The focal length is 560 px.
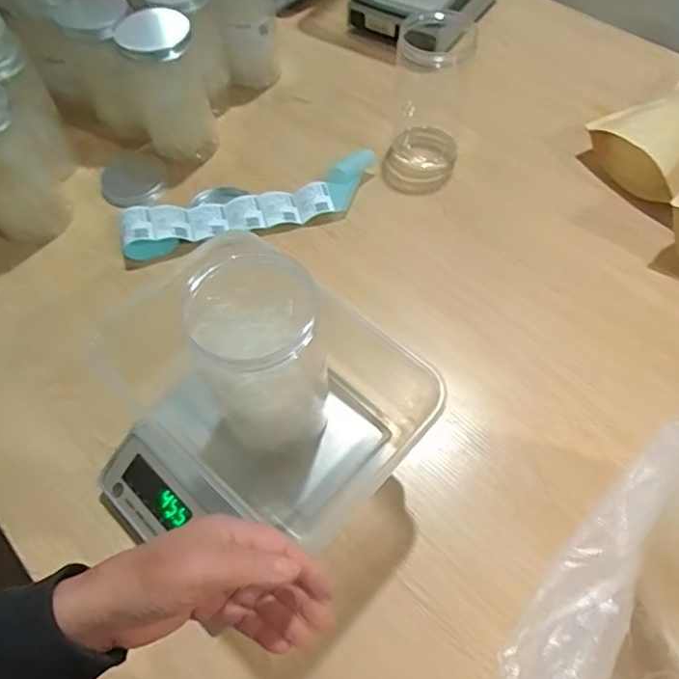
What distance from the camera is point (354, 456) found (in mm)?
522

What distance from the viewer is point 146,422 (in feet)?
1.817

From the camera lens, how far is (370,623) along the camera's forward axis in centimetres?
51.7

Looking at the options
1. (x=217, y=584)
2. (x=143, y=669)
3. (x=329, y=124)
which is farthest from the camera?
(x=329, y=124)

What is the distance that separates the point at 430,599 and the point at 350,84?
2.523 ft

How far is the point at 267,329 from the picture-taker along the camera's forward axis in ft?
1.405

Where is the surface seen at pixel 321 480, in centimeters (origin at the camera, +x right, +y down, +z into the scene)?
(-1.6, 13.0, 51.5)

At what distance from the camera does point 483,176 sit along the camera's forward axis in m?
0.808

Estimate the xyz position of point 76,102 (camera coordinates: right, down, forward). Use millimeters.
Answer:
(-354, -319, 751)

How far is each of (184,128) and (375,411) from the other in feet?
1.583

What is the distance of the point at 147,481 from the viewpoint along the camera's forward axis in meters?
0.562

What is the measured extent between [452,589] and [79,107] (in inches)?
29.60

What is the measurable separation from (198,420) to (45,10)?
51.7 cm

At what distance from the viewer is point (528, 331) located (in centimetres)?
67.3

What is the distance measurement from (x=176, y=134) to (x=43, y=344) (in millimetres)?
324

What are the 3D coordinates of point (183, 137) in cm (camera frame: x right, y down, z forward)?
(-21.3, -27.7, 76.3)

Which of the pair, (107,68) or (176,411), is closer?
(176,411)

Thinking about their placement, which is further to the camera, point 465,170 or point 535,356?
point 465,170

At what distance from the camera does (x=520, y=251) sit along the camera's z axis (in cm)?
72.7

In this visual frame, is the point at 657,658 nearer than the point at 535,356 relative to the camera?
Yes

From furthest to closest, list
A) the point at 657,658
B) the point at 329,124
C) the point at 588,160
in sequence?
the point at 329,124 > the point at 588,160 > the point at 657,658

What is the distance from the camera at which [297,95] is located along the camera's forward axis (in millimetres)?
889

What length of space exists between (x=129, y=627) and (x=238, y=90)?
776 mm
